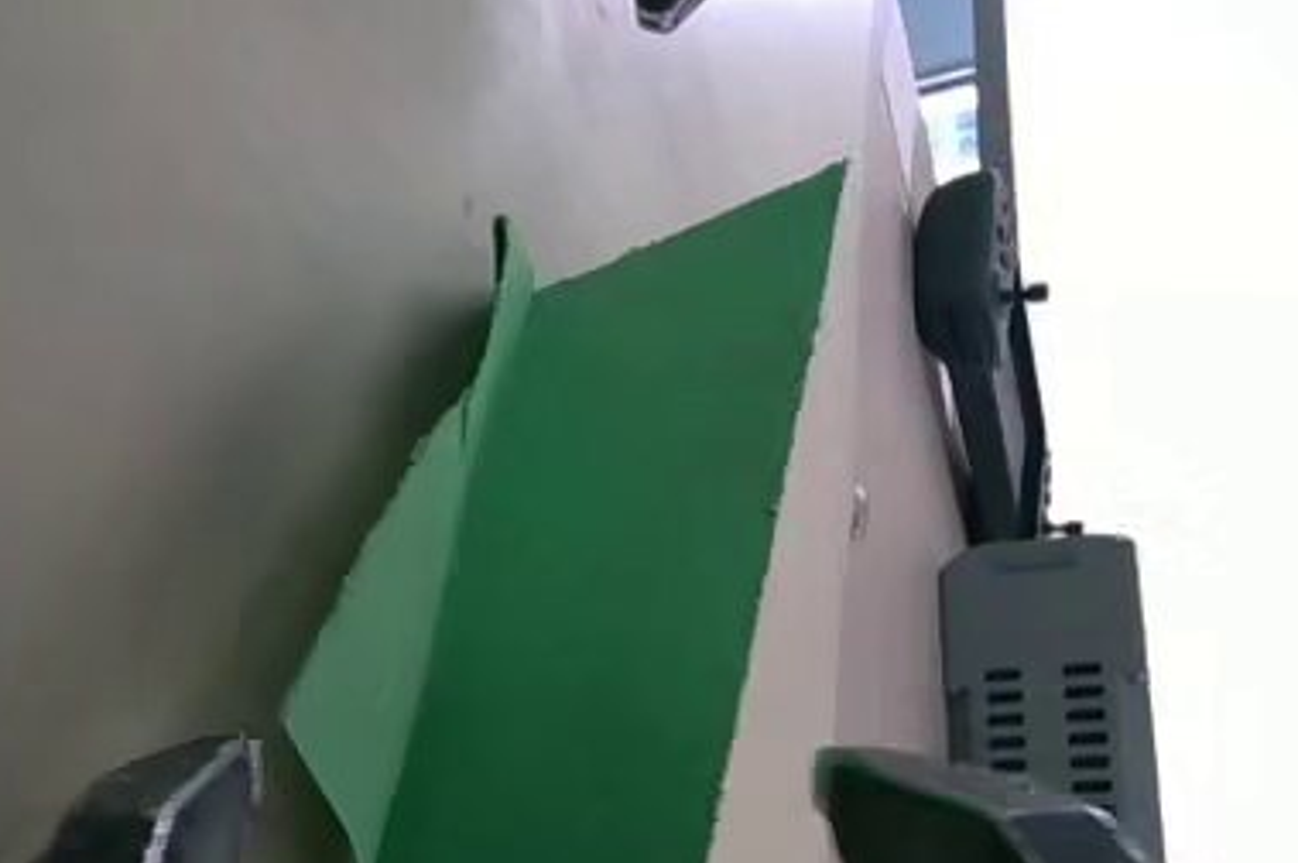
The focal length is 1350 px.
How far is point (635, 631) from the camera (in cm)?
13.6
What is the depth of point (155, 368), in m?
0.114
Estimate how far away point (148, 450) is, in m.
0.112
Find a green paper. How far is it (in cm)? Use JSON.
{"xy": [515, 700], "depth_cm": 13.6}
